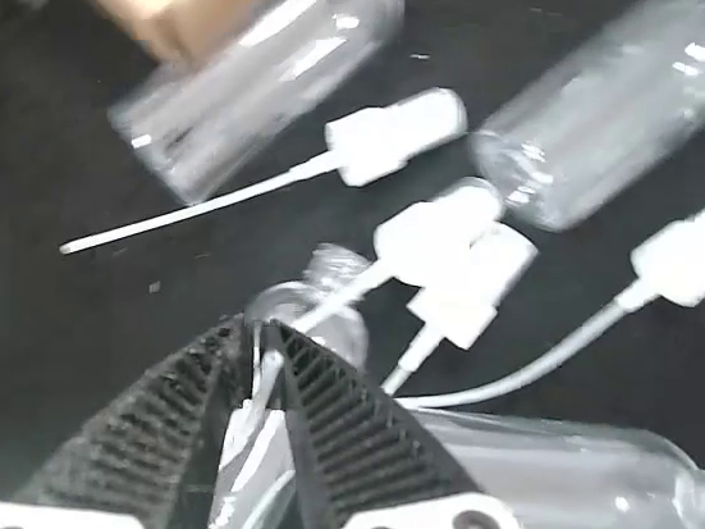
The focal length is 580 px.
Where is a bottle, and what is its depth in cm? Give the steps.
Location: (604, 117)
Endpoints: (578, 51), (661, 159)
Span in pixels = √((661 − 578)² + (159 − 51)²) = 136 px
Physical span ≈ 4.6 cm
Depth = focal length × physical span / span in pixels = 580 × 4.6 / 136 = 19.6 cm
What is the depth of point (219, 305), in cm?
21.0
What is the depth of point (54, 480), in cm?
8.6
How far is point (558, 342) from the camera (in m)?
0.21
